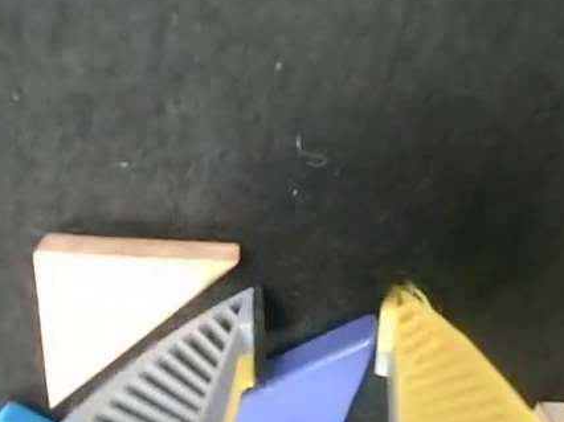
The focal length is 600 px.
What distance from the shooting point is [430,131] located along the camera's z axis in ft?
0.315

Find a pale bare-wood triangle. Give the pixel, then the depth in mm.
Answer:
[101,295], 102 mm

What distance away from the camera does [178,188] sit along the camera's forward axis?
0.328 ft

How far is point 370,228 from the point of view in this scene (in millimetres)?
104

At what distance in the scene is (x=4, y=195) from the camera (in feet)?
0.330

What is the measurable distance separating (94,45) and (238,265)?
1.70 inches

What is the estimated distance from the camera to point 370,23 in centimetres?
9.1

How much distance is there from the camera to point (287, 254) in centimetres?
10.6

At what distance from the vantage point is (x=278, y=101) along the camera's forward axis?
94mm

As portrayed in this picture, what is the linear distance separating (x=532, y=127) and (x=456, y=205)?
0.057ft

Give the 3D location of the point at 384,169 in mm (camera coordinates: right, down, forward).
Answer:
(17, -7, 99)

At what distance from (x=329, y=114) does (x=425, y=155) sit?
0.057 feet

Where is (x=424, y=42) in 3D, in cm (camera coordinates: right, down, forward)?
(2.1, -2.5, 9.1)

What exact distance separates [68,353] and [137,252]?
24mm

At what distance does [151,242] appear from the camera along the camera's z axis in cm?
10.3
